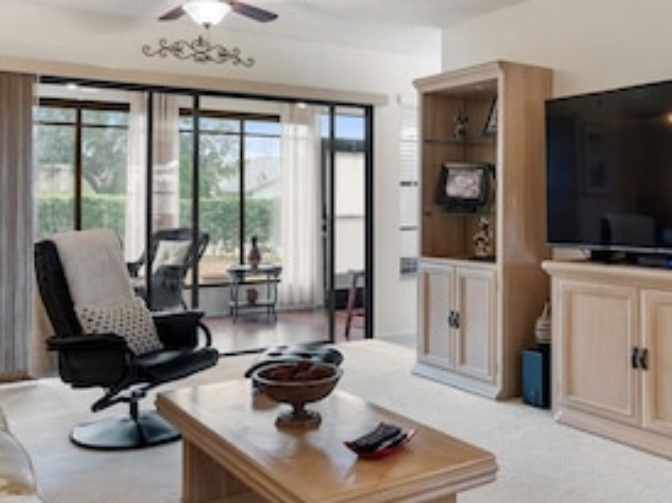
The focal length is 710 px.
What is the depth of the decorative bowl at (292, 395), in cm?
245.5
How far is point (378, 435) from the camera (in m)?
2.21
